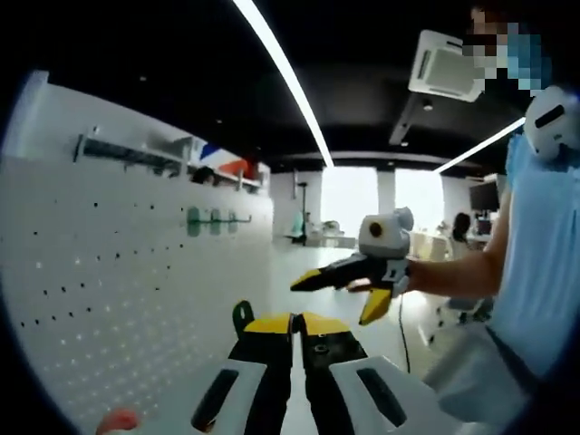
The point at (375, 208) or the point at (280, 80), farther from camera?
a) the point at (375, 208)
b) the point at (280, 80)
a) the point at (375, 208)
Determine whether the point at (300, 130) is positioned at a distance of less than 150 centimeters from the camera.
a) No
b) Yes
a) No
From the camera, how far is the point at (381, 108)?
a) 49 centimeters
b) 271 centimeters
c) 86 centimeters
d) 153 centimeters
b) 271 centimeters
From the camera's point of view, is the point at (249, 243) or the point at (428, 246) farther away?
a) the point at (428, 246)
b) the point at (249, 243)
a) the point at (428, 246)
Please estimate how far the point at (375, 208) lies from the point at (428, 246).
a) 286 centimeters
b) 187 centimeters
b) 187 centimeters
Let me know the depth of the point at (380, 111).
a) 29 centimeters
b) 281 centimeters
c) 132 centimeters
d) 62 centimeters
b) 281 centimeters
